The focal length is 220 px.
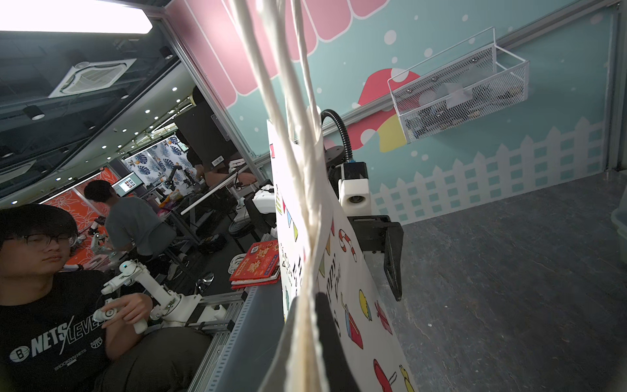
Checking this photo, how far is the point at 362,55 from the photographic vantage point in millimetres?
622

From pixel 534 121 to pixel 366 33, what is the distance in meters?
0.527

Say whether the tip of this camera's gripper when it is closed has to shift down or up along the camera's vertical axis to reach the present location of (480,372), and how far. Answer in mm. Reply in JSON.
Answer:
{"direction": "down", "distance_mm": 278}

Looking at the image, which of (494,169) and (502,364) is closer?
(502,364)

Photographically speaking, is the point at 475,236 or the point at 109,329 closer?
the point at 475,236

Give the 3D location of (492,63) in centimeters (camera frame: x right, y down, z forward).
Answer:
(44.2, -28.3, 52.6)

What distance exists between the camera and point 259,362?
658 millimetres

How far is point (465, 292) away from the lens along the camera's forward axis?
54.1cm

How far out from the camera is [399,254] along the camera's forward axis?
0.276m

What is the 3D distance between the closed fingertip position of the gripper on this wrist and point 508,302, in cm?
61.5

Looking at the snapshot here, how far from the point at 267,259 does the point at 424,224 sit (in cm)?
64.6

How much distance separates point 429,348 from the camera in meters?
0.487

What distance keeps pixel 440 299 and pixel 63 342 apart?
120.4 centimetres

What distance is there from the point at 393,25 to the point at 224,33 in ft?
1.600

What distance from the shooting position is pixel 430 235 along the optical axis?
2.356 feet

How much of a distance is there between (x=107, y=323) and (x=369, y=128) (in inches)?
45.16

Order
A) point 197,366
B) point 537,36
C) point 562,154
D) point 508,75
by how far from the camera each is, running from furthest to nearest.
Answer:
point 197,366, point 562,154, point 537,36, point 508,75

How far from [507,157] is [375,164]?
39.5 cm

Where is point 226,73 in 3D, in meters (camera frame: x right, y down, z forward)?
(-0.272, -0.356, 0.721)

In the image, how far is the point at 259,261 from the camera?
1003 millimetres

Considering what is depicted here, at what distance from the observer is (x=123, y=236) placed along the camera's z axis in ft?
6.732

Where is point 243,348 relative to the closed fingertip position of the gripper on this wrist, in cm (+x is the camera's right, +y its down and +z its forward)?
(-21.8, 43.8, 63.0)

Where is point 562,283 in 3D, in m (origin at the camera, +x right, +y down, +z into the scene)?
(0.537, 0.186, 0.463)

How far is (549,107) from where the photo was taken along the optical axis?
23.38 inches

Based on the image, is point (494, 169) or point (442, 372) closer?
point (442, 372)

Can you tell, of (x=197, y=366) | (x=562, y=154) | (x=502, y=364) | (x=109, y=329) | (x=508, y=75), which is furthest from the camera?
(x=109, y=329)

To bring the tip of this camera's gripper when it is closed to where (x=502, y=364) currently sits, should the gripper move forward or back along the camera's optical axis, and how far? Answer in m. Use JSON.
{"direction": "forward", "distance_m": 0.321}
